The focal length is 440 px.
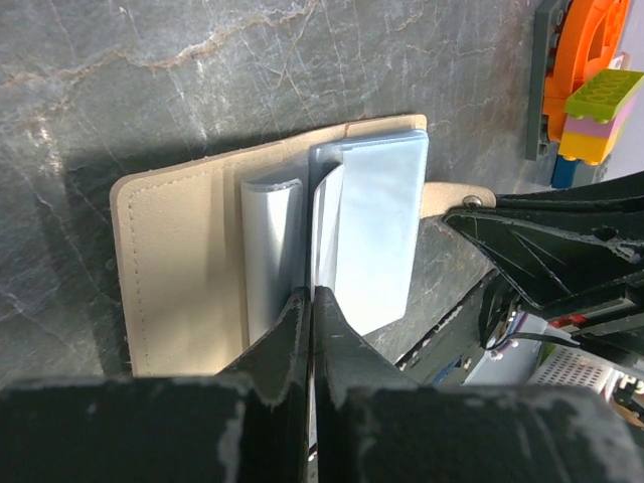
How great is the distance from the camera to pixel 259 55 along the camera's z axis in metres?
0.132

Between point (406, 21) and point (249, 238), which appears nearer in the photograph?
point (249, 238)

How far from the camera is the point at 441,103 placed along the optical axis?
0.230m

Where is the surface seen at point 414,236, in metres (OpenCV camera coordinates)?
(0.045, -0.002, 0.211)

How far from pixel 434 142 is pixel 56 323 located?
19.6 cm

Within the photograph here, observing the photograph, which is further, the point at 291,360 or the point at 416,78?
the point at 416,78

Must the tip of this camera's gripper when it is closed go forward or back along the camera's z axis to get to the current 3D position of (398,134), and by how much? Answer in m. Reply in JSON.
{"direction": "forward", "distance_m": 0.039}

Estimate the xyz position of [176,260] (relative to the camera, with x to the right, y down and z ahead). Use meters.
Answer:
(-0.043, 0.006, 0.128)

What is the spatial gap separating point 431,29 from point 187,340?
172 mm

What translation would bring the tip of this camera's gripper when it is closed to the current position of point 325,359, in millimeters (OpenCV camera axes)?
(4, 4, -63)

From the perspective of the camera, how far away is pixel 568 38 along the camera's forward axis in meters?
0.300

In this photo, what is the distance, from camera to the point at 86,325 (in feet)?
0.379

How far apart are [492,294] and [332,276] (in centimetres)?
28.3

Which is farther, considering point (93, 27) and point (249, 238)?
point (249, 238)

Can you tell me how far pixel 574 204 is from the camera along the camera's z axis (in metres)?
0.228

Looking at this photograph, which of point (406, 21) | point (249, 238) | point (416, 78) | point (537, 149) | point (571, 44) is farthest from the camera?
point (537, 149)

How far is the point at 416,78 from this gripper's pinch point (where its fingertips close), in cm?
12.0

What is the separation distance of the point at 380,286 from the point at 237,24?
0.430 ft

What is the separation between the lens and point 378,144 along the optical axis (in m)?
0.175

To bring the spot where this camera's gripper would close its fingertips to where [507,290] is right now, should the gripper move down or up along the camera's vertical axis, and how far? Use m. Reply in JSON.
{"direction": "down", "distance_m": 0.030}

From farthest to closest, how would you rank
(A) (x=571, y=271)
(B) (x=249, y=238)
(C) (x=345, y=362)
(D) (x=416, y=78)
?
(A) (x=571, y=271) → (D) (x=416, y=78) → (B) (x=249, y=238) → (C) (x=345, y=362)

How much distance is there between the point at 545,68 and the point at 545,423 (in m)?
0.350

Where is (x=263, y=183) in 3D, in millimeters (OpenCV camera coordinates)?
(-18, -17, 131)

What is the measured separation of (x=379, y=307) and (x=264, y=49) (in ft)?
0.434

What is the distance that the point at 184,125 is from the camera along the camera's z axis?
0.120 m

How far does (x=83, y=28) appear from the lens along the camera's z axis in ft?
0.308

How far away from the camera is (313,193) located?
0.151 meters
